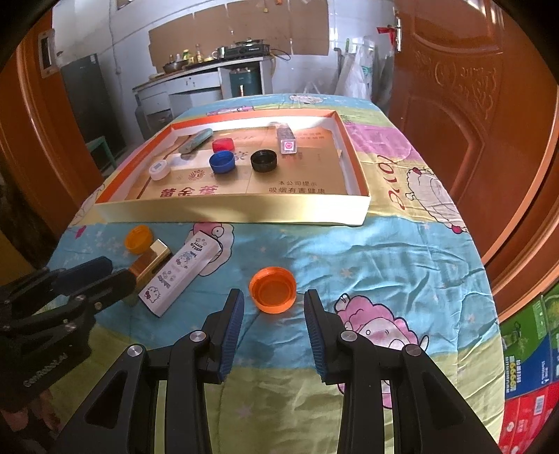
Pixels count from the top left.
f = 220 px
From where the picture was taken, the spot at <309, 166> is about 237mm away.
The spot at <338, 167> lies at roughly 236mm from the camera.
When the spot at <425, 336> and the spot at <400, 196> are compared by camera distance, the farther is the spot at <400, 196>.
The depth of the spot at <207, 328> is 84mm.
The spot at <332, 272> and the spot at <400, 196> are 130mm apart.
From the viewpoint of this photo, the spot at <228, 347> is 77mm away.
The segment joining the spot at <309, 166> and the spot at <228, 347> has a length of 212mm.
